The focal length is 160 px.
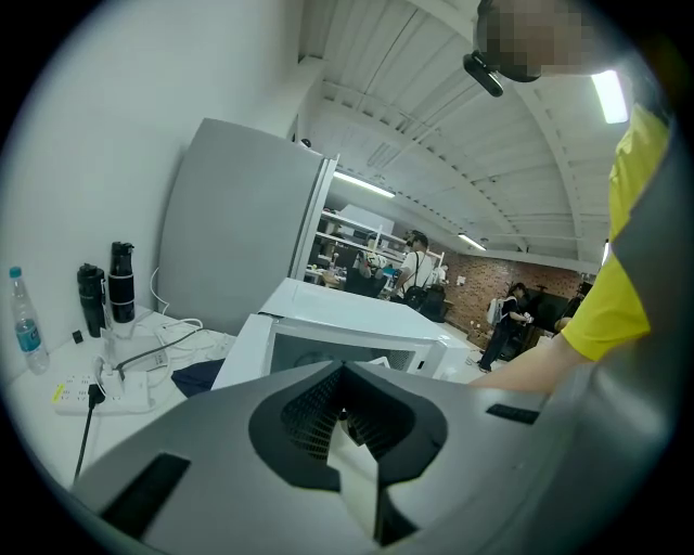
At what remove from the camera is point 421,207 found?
12.251 ft

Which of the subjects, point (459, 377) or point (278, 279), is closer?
point (278, 279)

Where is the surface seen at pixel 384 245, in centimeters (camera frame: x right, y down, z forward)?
(97.9, -82.6, 419.1)

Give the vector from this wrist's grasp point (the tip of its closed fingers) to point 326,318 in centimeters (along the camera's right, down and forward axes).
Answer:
(-4.4, 2.2, 18.3)

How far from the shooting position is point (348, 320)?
1.027 ft

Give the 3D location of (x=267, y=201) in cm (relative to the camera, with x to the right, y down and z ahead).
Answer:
(-28.2, -27.0, 51.9)

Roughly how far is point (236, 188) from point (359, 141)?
255.9cm

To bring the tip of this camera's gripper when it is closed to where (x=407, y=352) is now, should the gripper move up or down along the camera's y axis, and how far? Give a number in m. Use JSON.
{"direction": "down", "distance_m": 0.117}

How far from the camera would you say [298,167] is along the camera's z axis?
0.532 m

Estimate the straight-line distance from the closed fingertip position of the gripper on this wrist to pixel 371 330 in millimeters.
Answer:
196

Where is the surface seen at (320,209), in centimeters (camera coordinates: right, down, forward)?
(-9.9, -25.3, 58.7)

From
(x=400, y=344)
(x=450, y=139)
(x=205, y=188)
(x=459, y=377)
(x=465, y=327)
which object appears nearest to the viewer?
(x=400, y=344)

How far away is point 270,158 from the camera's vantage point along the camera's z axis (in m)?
0.484

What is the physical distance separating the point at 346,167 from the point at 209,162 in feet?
10.886

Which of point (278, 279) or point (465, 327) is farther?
point (465, 327)

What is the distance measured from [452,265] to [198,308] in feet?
20.508

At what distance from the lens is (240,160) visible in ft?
1.457

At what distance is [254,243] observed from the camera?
535 millimetres

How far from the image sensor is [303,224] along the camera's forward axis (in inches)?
23.38

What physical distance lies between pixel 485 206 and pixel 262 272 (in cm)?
348.4

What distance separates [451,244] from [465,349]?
5.336m

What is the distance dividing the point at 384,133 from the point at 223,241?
2.270m

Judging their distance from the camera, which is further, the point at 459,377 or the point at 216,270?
the point at 459,377

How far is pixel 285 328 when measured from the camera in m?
0.247

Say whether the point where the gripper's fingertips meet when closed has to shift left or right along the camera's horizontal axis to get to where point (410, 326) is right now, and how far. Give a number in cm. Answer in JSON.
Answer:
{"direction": "right", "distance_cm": 14.4}

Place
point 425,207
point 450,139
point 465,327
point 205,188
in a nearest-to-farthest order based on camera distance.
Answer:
point 205,188, point 450,139, point 425,207, point 465,327

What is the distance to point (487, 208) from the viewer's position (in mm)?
2300
